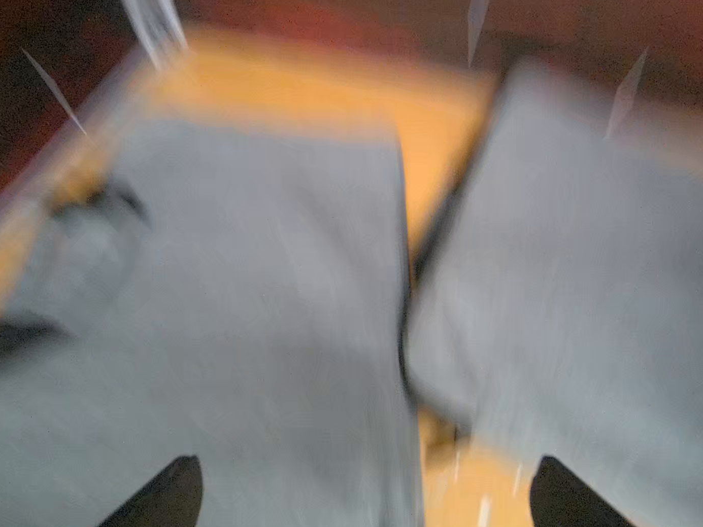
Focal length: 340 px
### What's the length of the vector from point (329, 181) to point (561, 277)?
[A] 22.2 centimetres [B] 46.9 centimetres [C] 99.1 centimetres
A

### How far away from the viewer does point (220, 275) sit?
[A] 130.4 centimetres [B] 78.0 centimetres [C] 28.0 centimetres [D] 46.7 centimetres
C

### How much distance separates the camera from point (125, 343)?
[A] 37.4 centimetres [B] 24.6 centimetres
B

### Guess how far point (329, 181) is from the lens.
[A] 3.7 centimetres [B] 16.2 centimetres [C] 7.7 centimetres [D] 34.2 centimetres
D

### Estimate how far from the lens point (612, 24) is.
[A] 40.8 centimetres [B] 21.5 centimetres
A

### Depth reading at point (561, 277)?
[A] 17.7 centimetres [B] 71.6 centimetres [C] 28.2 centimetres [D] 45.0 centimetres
C

